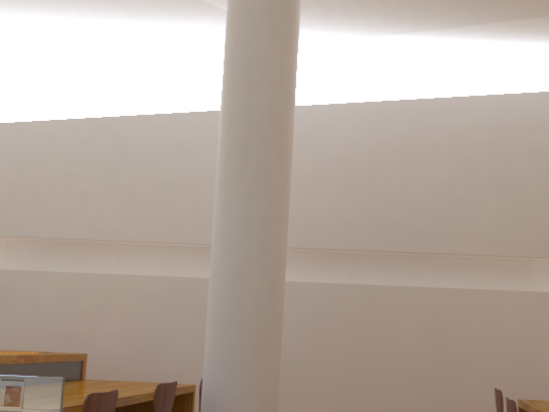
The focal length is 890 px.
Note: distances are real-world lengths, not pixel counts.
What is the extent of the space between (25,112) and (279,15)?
307cm

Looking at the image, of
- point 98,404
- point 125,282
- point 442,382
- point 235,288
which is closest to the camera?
point 98,404

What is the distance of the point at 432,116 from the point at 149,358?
2830 millimetres

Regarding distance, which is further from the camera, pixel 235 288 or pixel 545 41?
pixel 545 41

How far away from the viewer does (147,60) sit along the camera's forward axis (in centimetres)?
735

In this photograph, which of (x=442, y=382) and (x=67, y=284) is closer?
(x=442, y=382)

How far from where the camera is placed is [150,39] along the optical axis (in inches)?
285

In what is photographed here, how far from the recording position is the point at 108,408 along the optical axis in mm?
3812

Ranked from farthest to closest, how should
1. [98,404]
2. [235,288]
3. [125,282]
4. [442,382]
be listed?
1. [125,282]
2. [442,382]
3. [235,288]
4. [98,404]

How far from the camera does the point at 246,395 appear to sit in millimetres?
4805

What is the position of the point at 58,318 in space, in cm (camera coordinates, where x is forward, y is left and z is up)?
(701, 163, -86)

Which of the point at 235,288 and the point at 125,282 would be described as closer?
the point at 235,288

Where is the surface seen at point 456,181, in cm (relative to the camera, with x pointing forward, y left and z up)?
(669, -138, 19)

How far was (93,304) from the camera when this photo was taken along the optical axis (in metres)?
6.98

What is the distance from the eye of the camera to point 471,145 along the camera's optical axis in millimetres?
6717

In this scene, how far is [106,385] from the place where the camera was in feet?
18.9

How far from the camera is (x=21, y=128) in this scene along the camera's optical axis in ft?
23.9

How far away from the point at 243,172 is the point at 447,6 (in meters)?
2.04

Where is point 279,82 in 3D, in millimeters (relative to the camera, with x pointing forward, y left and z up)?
(5097, -32, 698)

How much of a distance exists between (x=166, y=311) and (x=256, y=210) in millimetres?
2202

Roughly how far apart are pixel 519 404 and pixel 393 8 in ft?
9.29

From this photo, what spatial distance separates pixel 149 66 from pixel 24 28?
976 millimetres

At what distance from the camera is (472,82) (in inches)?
272
